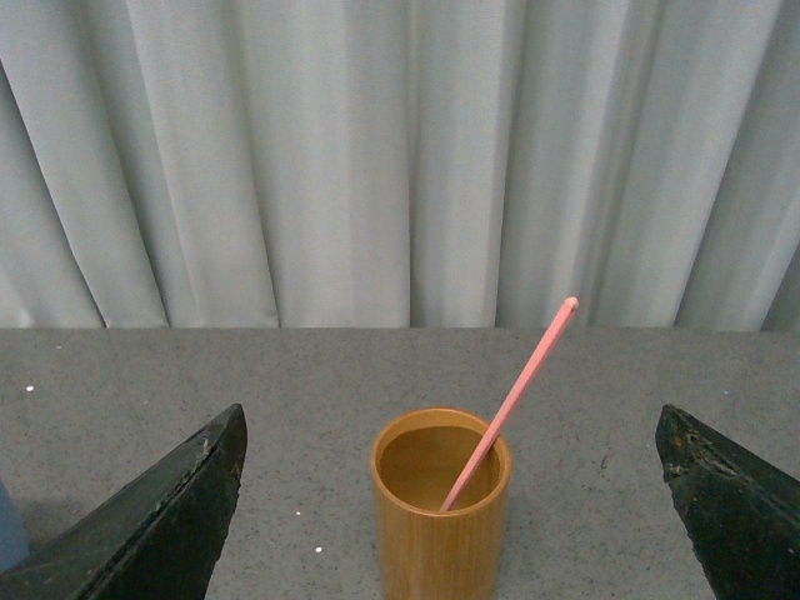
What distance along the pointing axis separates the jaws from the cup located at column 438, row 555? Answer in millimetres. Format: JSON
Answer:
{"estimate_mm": 94}
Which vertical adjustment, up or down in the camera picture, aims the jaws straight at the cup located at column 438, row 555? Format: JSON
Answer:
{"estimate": "down"}
